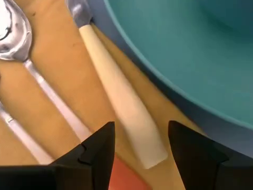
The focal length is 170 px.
(1) How far from the camera would you say the knife @ (121,119) is?
Solution: 0.108m
(2) Estimate depth: the spot at (75,46).
Solution: 0.121m
(3) Could you tell me how far apart the spot at (75,46) and the knife @ (121,119) really are?
Solution: 0.061m
(4) From the camera, how far is the spot at (47,137)?
Solution: 0.109m
(5) distance camera the spot at (56,96)
Solution: 0.113m
